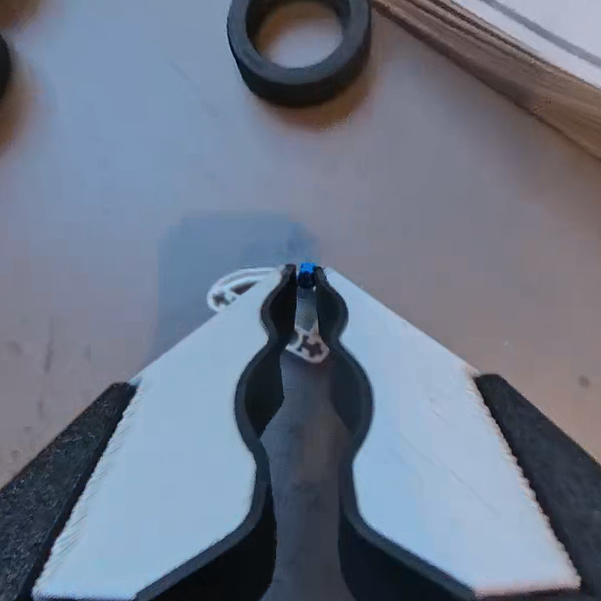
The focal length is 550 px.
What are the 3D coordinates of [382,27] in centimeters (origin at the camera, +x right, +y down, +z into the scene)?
(2.6, -8.5, 18.0)

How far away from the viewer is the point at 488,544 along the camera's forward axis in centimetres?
6.7

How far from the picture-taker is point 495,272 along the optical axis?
0.16 m

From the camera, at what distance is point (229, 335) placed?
4.26 inches

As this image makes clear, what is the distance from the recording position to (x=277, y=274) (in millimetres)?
132

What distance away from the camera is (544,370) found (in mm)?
156

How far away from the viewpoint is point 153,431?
0.09 m

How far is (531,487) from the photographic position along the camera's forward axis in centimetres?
7.5

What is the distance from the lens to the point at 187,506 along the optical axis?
0.07 m

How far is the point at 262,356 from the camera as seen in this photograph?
0.335 feet
